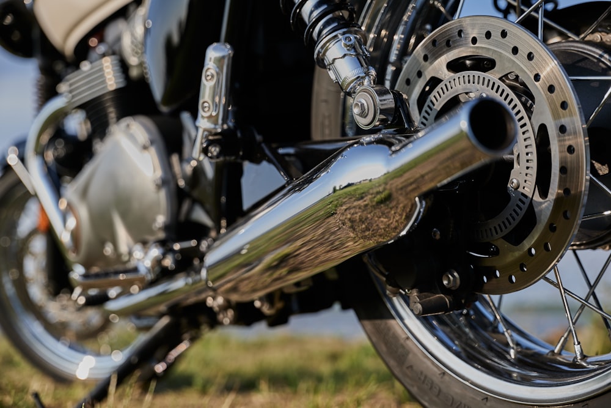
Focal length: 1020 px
3D dist the chrome exhaust pipe at [340, 209] to the silver engine casing at [121, 197] - 55cm
3D dist the spot at pixel [9, 215] to the chrome bracket at [214, 103] - 100cm
3D dist the spot at pixel [514, 229] to the spot at pixel [596, 77] - 20cm
distant one of the chrome exhaust pipe at [340, 209], the silver engine casing at [121, 197] - The silver engine casing
farther target (the spot at pixel [596, 77], the chrome bracket at [214, 103]) - The chrome bracket at [214, 103]
the spot at pixel [514, 229] depth - 118cm
nearest to cam (the spot at pixel [214, 173]|the spot at pixel [9, 215]) - The spot at pixel [214, 173]
